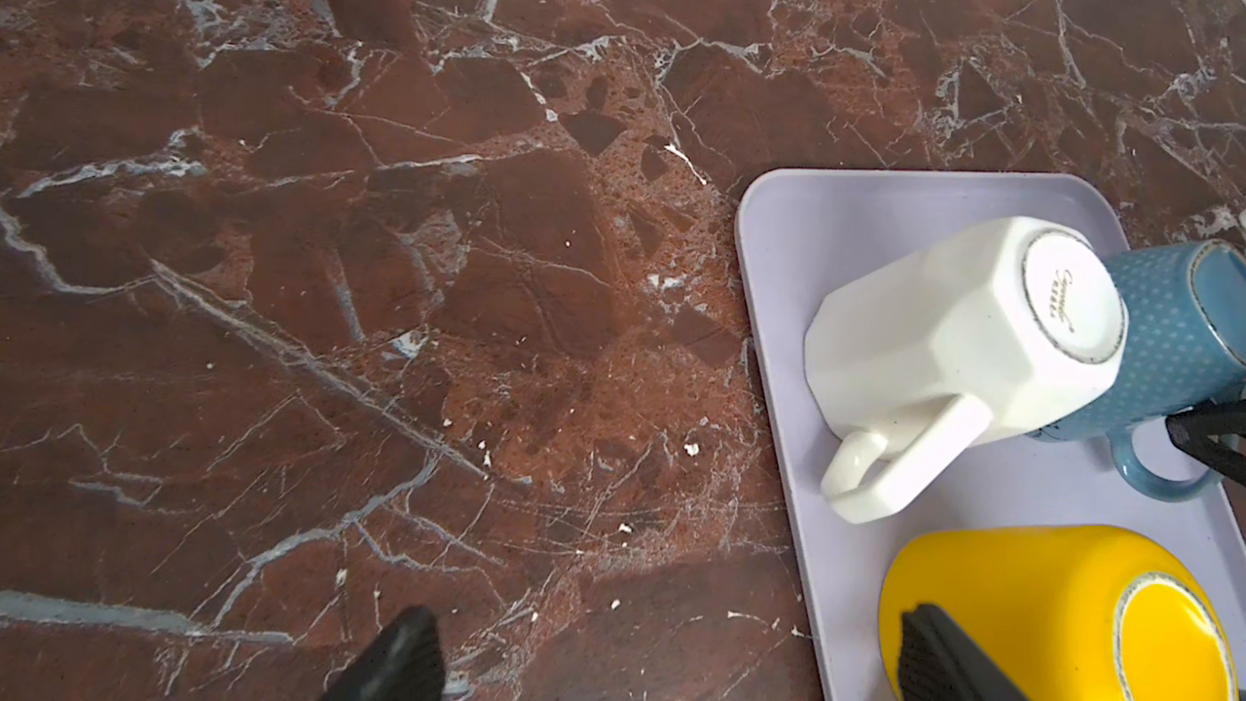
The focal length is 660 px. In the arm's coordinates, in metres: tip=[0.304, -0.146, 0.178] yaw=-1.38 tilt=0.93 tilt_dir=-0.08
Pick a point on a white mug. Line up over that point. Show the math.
White mug: at (971, 343)
Going straight down, the gripper lands at: (508, 609)
Error right in the picture: about 0.139 m
Error up in the picture: about 0.079 m
Picture right, in the arm's axes = (cos(yaw), sin(yaw)) = (cos(-1.38), sin(-1.38)) = (0.190, -0.982)
Picture up, in the arm's axes = (-sin(yaw), cos(yaw)) = (0.982, 0.190)
Move = error right * picture right + error up * picture up = 0.139 * (0.190, -0.982) + 0.079 * (0.982, 0.190) = (0.104, -0.121) m
New position = tip + move = (0.304, -0.146) + (0.104, -0.121) = (0.408, -0.267) m
Distance to move = sqrt(0.104^2 + (-0.121)^2) = 0.160 m
Already lined up (within 0.02 m)? 0.160 >= 0.02, so no
